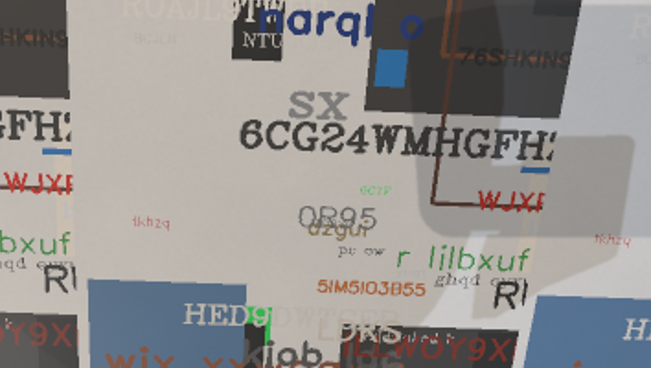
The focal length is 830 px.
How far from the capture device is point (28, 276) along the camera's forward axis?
16.1 cm

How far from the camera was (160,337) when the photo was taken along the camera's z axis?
0.169m

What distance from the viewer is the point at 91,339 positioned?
0.167 m

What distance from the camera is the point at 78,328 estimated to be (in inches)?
6.53

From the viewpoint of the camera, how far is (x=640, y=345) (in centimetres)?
18.0

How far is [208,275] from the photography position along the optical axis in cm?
16.4

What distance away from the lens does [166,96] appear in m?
0.150

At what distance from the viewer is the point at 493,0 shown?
0.149 metres
